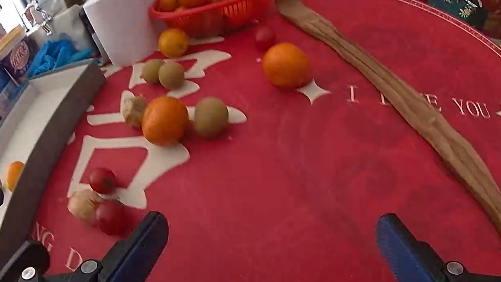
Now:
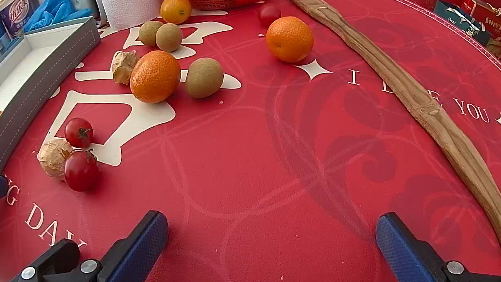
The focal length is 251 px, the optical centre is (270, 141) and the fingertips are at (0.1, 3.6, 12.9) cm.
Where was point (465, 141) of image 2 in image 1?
[464, 145]
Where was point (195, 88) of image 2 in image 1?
[204, 130]
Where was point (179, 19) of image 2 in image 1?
[179, 53]
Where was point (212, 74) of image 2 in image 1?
[218, 115]
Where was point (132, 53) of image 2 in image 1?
[139, 98]
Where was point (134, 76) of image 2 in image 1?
[146, 125]
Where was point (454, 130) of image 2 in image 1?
[453, 135]
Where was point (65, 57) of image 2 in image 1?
[74, 103]
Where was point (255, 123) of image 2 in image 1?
[263, 154]
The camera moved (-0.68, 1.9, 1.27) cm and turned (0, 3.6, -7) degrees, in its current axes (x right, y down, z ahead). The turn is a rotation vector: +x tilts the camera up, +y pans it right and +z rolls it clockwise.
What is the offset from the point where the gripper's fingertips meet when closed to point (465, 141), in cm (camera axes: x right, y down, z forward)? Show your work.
In image 1: (464, 145)
Lens distortion: noticeable, but triangulation still works here
Without the rotation = (464, 145) rotated by (0, -3.6, 7) degrees = (438, 166)
Disparity in x = 438 - 465 = -27 px
Pixels from centre = 438 - 270 = 168 px
Depth = (focal length · move right - pixels from centre · move ahead) / disparity = (251 · (-0.68) - 168 · 1.27) / (-27) = (-170.68 - 213.36) / (-27) = -384.04 / (-27) = 14.2 cm
Right of the camera ≈ 14.2 cm
Down from the camera ≈ 0.0 cm
Offset = (right, down, depth) - fingertips = (14.2, 0.0, 14.2) - (0.1, 3.6, 12.9) = (14.1, -3.6, 1.3) cm
Is that point where the fingertips would close? no
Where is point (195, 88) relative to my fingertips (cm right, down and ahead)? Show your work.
In image 1: (204, 130)
Lens distortion: small
Without the rotation = (204, 130) rotated by (0, -3.6, 7) degrees = (189, 121)
Disparity in y = 121 - 88 = 33 px
Pixels from centre = 121 - 141 = -20 px
Depth = (focal length · move down - pixels from centre · move ahead) / disparity = (251 · 1.9 - (-20) · 1.27) / 33 = (476.9 - (-25.4)) / 33 = 502.3 / 33 = 15.2 cm
Right of the camera ≈ -4.8 cm
Down from the camera ≈ -3.4 cm
Offset = (right, down, depth) - fingertips = (-4.8, -3.4, 15.2) - (0.1, 3.6, 12.9) = (-4.9, -7.0, 2.3) cm
Is that point where the fingertips would close? no
